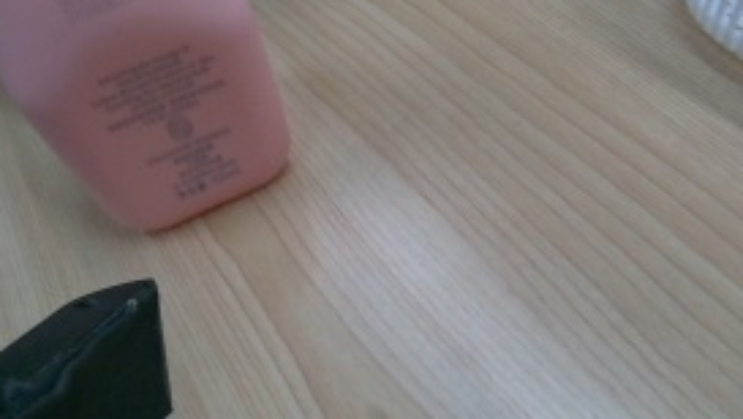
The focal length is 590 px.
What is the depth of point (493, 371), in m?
0.170
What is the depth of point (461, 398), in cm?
16.7
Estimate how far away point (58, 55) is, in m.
0.146
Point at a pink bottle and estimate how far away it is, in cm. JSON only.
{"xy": [134, 72], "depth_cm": 15.7}
